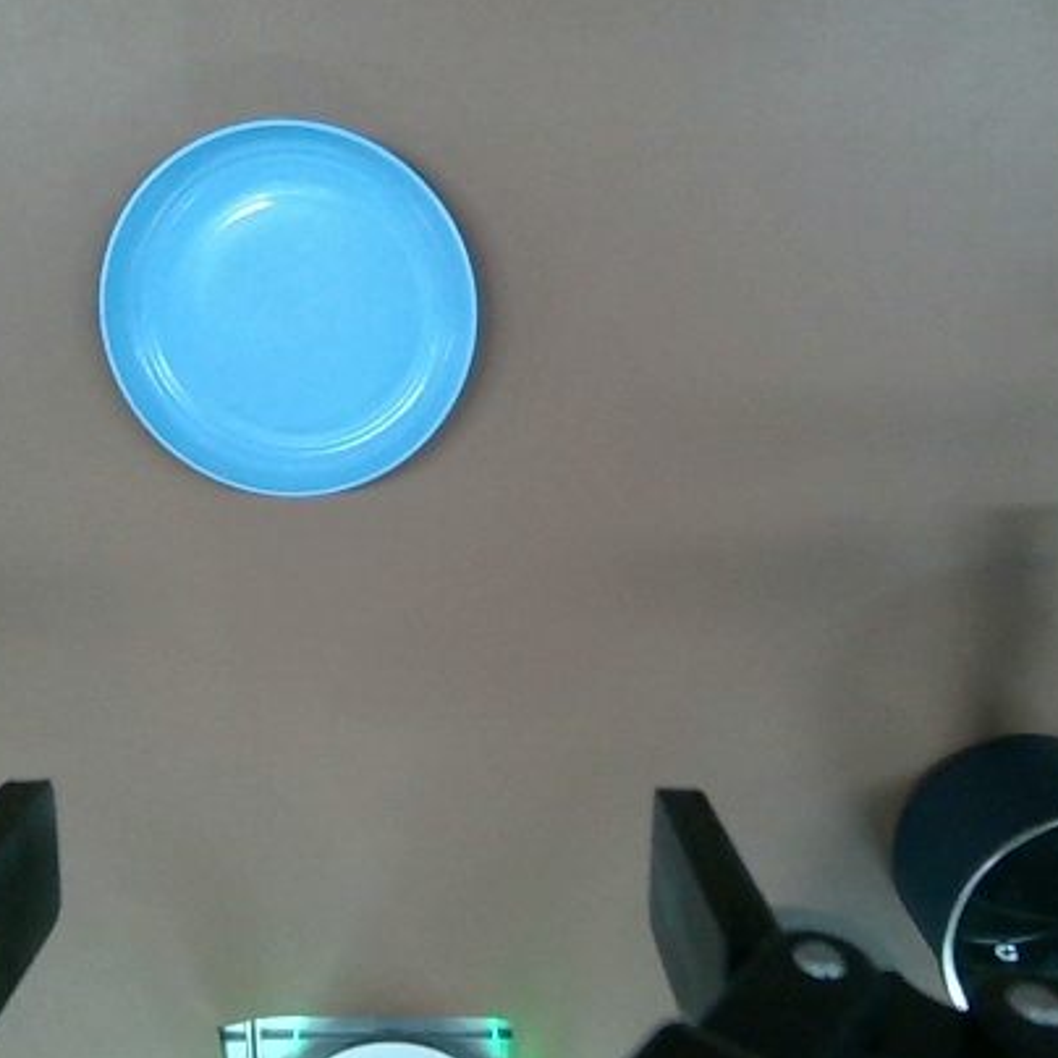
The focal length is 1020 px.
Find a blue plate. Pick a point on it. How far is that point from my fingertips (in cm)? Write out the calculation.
Where the fingertips would meet: pixel (364, 813), depth ≈ 16.4 cm
Blue plate: pixel (286, 289), depth ≈ 54.9 cm
Forward = object depth − fingertip depth = 54.9 − 16.4 = 38.5 cm
Right of the fingertips ≈ -6.7 cm
Down from the fingertips ≈ -14.3 cm
Straight-line distance = √(forward² + right² + down²) = √(38.5² + (-6.7)² + (-14.3)²) = 41.6 cm
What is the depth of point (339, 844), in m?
0.645
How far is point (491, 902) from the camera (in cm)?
65.5
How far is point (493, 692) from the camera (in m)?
0.617
